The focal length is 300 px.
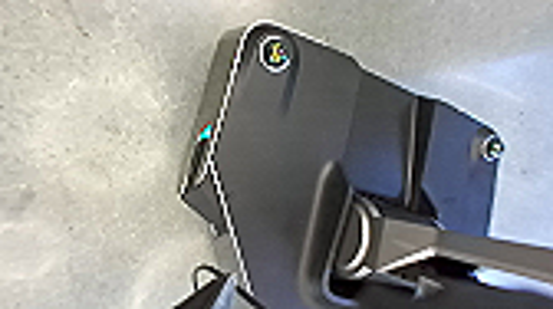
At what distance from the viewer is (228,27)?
2.405 ft

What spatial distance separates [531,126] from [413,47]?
68.5cm

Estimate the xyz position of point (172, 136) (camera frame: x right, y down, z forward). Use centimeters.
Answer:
(-24.9, -4.4, 71.8)

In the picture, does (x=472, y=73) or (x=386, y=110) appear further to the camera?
(x=472, y=73)

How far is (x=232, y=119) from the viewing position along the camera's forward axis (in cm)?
46.1

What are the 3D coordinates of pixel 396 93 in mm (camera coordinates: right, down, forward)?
(262, -133, 650)

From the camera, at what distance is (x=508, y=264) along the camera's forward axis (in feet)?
1.03

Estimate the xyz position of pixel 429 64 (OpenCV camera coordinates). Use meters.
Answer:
(0.504, -0.299, 0.981)

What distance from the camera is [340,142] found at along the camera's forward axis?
52.8cm

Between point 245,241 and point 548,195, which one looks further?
point 548,195

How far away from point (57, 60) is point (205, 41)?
0.32m

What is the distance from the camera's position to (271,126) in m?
0.48

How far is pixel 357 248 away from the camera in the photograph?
17.86 inches

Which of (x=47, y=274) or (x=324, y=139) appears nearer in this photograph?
(x=324, y=139)

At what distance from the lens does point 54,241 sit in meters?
0.67

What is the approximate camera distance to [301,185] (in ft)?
1.64

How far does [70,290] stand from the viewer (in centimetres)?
68.5

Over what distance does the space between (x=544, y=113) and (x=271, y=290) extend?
1.40 metres

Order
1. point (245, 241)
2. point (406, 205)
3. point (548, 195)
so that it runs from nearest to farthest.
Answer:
point (245, 241) < point (406, 205) < point (548, 195)

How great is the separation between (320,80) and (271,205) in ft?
0.75

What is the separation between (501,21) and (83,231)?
4.839ft

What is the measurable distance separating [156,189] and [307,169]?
409mm

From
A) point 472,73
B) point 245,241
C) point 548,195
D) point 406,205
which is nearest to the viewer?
point 245,241
